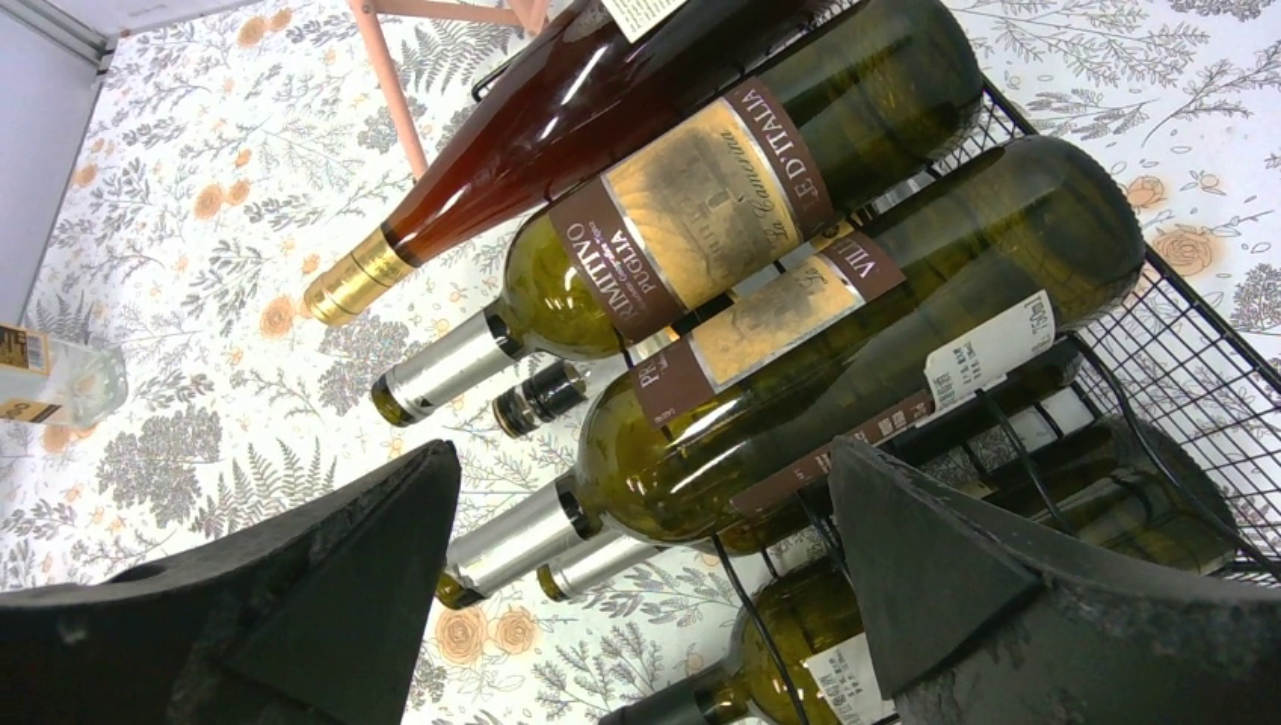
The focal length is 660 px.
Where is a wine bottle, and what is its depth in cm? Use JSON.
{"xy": [855, 106], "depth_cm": 25.1}
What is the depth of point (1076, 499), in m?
0.28
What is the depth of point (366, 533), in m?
0.10
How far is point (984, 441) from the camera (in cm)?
30.7
